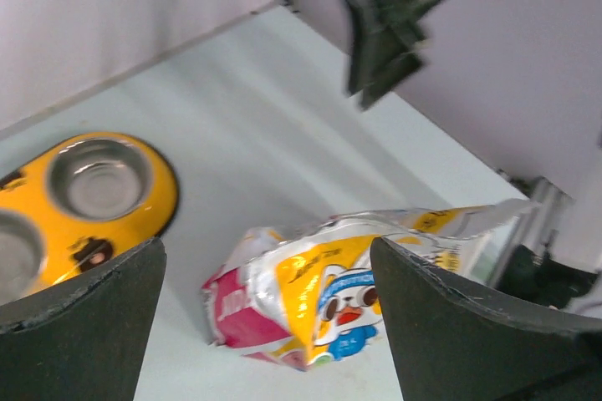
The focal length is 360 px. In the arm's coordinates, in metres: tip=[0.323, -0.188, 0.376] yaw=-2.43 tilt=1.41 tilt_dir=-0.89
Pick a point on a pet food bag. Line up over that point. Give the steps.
Pet food bag: pixel (293, 308)
Going straight down, the gripper lands at: (208, 353)
Error right in the image ≈ 0.054 m
Error up in the image ≈ 0.010 m
Image right, in the arm's axes = (cos(yaw), sin(yaw)) = (cos(-2.43), sin(-2.43)) = (-0.757, -0.653)
Image up, in the arm's axes = (-sin(yaw), cos(yaw)) = (0.653, -0.757)
Move = error right × image right + error up × image up = 0.054 × (-0.757, -0.653) + 0.010 × (0.653, -0.757) = (-0.034, -0.043) m
New position = tip + move = (0.323, -0.188) + (-0.034, -0.043) = (0.289, -0.231) m
Distance to move = √((-0.034)² + (-0.043)²) = 0.055 m
Lined up before the move (within 0.02 m)? 0.055 ≥ 0.02, so no
